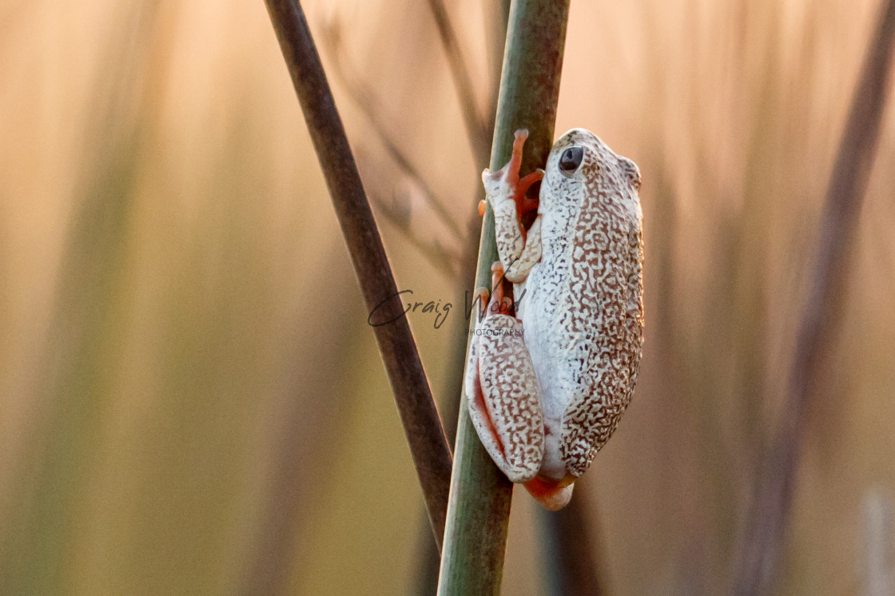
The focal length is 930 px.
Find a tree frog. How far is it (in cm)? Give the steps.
Pixel: (558, 314)
Endpoints: (537, 499), (582, 129)
Size in the image = sqrt((582 - 537)^2 + (499 - 129)^2) = 373 px
True size ≈ 2.7 cm
Distance from the camera = focal length * true size / size in the image = 930 * 2.7 / 373 = 6.7 cm
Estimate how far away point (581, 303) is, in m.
0.067
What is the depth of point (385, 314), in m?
0.067
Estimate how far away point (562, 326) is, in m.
0.067
